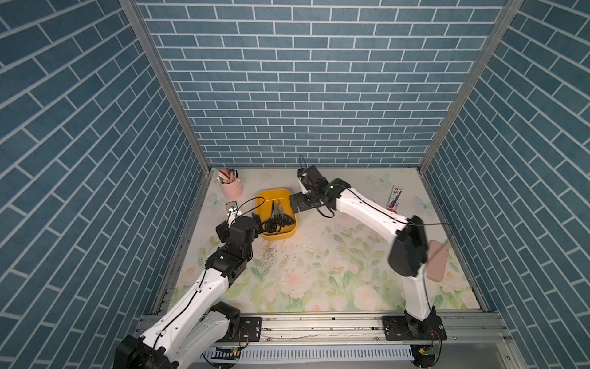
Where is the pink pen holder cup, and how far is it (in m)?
(234, 190), 1.071 m
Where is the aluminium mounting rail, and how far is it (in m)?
(474, 327), 0.776 m
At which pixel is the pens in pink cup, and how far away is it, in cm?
(227, 175), 106.2 cm
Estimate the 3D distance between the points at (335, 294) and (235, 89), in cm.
89.5
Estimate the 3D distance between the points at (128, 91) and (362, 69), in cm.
81.0
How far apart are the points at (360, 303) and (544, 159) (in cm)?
70.6
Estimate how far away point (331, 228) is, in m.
1.001
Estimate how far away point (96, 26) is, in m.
0.605
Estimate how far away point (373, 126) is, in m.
1.073
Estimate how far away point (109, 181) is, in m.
0.647
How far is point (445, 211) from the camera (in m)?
1.096
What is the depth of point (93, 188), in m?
0.595
